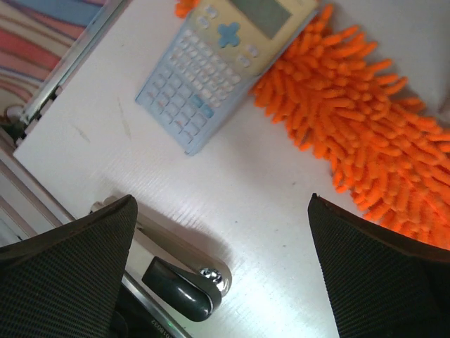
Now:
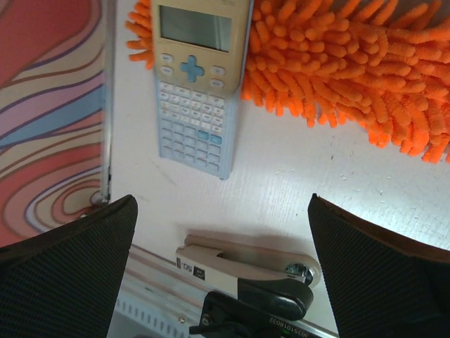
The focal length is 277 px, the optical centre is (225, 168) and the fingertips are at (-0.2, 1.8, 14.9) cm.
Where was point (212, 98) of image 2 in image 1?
[231, 71]
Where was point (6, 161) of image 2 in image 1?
out of view
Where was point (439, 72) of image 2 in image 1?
[410, 151]
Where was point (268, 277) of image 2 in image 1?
[185, 268]
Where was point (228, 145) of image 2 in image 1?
[216, 123]
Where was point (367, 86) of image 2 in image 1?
[359, 133]
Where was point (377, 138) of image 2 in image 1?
[345, 180]
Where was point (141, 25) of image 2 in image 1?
out of view
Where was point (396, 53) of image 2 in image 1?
[391, 120]
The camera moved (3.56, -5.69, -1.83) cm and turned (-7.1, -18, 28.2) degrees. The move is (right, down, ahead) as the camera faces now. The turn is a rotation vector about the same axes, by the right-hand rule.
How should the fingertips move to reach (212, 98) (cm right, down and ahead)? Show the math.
Same point in image 1: (231, 71)
Lens distortion: small
Without the rotation = (231, 71) rotated by (7.1, 18, -28.2) degrees = (260, 16)
Shift in y = 16 - 98 = -82 px
Pixels from centre = 16 - 168 = -152 px
Depth = (focal length × move down - pixels from centre × move ahead) / shift = (277 × (-5.69) - (-152) × (-1.83)) / (-82) = (-1576.13 - 278.16) / (-82) = -1854.29 / (-82) = 22.6 cm
Right of the camera = (x - centre x) × depth / focal length = (212 - 225) × 22.6 / 277 = -1.1 cm
Down from the camera = (y - centre y) × depth / focal length = (98 - 168) × 22.6 / 277 = -5.7 cm
From the fingertips = (right, down, depth) - fingertips = (-1.1, -5.7, 22.6) - (-0.2, 1.8, 14.9) = (-0.9, -7.5, 7.7) cm
Would closing now pinch that exact spot? no
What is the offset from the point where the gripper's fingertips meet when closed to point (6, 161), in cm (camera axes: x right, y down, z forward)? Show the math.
Same point in image 1: out of view, so can't triangulate
Depth by eye ≈ 28.6 cm
Right of the camera ≈ -22.9 cm
Down from the camera ≈ -0.7 cm
From the fingertips = (right, down, depth) - fingertips = (-22.9, -0.7, 28.6) - (-0.2, 1.8, 14.9) = (-22.7, -2.5, 13.7) cm
Would closing now pinch that exact spot? no
